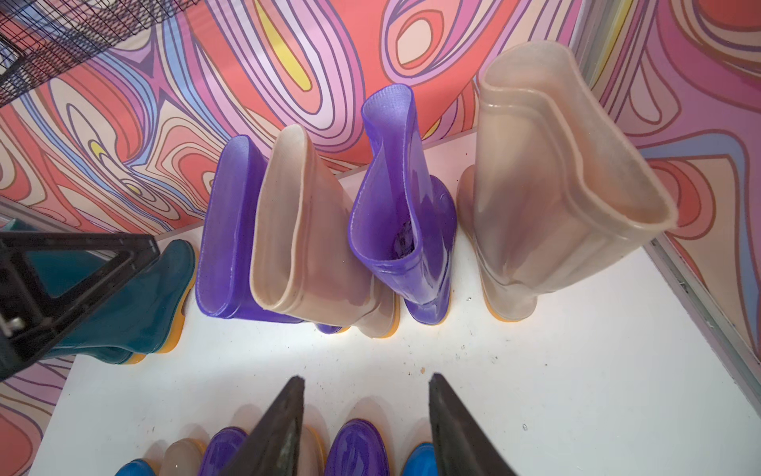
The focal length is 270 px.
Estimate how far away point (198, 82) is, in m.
0.456
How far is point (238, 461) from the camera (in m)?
0.059
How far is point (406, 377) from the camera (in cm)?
37.9
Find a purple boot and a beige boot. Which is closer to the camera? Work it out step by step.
Purple boot: at (358, 457), depth ≈ 31.2 cm
Beige boot: at (564, 200), depth ≈ 15.9 cm
Depths: 15.9 < 31.2
Closer: beige boot
